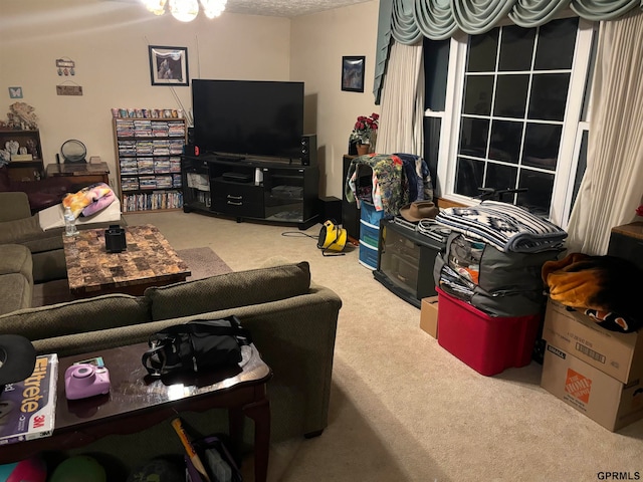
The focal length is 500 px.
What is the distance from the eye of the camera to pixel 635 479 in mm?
2037

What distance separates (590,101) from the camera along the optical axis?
293 centimetres

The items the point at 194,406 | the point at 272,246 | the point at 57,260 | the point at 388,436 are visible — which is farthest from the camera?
the point at 272,246

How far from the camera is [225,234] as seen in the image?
532 centimetres

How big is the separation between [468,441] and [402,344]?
90 centimetres

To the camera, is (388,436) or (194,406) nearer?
(194,406)

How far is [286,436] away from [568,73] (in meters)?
2.73

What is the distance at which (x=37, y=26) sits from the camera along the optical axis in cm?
532

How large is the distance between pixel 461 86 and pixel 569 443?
2.76 meters

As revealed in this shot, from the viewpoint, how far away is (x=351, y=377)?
2721 millimetres

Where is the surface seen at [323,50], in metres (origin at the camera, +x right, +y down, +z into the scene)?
(0.02, -2.22, 5.81)

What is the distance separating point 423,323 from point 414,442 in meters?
1.12

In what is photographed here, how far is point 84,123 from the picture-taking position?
5.77 metres

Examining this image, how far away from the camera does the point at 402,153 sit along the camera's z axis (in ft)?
14.3

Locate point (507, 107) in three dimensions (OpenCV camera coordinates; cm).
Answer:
(136, -97, 365)

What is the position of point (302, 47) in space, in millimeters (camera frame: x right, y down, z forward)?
(-232, -2419, 6238)

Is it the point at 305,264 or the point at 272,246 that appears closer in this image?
the point at 305,264

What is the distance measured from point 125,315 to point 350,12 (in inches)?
175

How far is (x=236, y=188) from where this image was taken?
18.7 ft

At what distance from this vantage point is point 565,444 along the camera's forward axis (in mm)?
2236

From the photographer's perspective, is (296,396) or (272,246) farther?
(272,246)

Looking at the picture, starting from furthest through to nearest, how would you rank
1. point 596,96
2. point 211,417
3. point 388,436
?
point 596,96
point 388,436
point 211,417

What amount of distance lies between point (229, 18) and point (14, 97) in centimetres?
260
